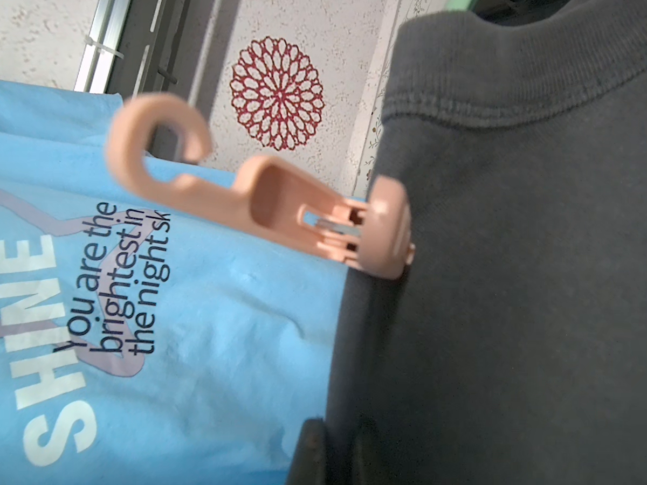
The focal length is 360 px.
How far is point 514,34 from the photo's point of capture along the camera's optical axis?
8.2 cm

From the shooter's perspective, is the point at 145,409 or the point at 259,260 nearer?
the point at 145,409

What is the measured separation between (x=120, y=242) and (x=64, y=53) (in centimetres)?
30.5

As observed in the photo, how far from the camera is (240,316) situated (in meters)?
0.304

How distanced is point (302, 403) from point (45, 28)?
48.2 centimetres

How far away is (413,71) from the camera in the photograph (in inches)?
3.13

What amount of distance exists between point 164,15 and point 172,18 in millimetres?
18

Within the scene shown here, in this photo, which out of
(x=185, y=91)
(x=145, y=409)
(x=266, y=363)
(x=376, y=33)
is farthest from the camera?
(x=376, y=33)

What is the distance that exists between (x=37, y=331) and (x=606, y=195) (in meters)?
0.287

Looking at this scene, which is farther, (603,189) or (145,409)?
(145,409)

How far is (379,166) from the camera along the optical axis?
0.084 m

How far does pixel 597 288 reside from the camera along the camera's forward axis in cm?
8.2

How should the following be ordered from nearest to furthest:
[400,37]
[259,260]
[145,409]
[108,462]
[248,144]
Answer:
[400,37]
[108,462]
[145,409]
[259,260]
[248,144]

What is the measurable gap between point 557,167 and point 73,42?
544mm

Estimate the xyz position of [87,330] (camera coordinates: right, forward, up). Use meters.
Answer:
(-0.151, 0.248, -0.053)

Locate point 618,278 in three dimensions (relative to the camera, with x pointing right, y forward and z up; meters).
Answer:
(0.070, 0.081, -0.008)

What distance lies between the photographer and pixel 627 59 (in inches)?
3.21

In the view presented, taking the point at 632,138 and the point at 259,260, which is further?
the point at 259,260

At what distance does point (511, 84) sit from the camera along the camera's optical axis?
0.083 meters

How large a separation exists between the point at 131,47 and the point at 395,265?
1.561 ft

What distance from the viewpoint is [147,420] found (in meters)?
0.233

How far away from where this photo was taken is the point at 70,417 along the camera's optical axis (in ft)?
0.705

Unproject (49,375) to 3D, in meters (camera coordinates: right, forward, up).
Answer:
(-0.155, 0.220, -0.071)
